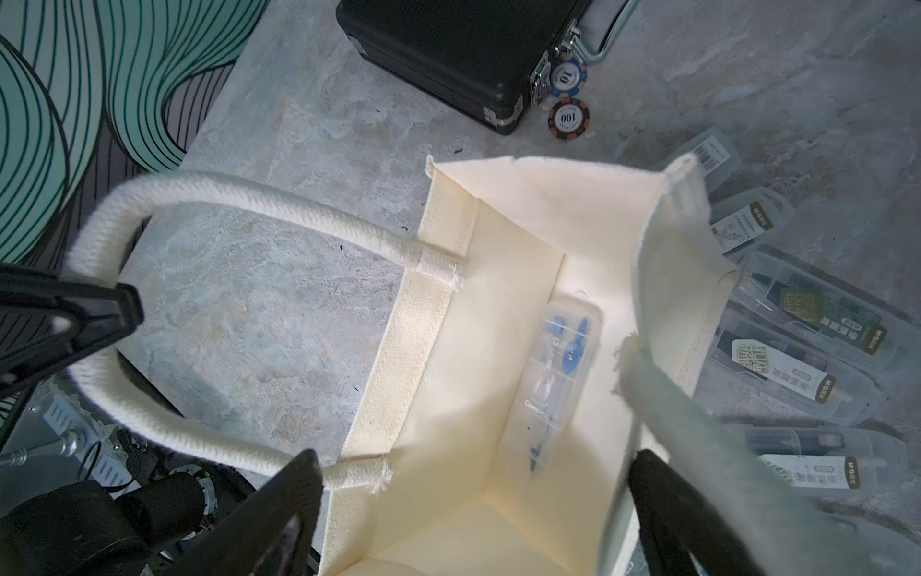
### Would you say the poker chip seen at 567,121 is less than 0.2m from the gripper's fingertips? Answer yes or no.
No.

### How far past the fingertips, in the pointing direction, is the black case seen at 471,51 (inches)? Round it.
I'd say 11in.

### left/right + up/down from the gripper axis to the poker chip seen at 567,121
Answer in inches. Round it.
Move the gripper 4in right and 3in up.

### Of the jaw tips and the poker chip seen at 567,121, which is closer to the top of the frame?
The poker chip seen at 567,121 is closer to the top edge than the jaw tips.

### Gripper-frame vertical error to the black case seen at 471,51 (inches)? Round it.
Go 5in up.

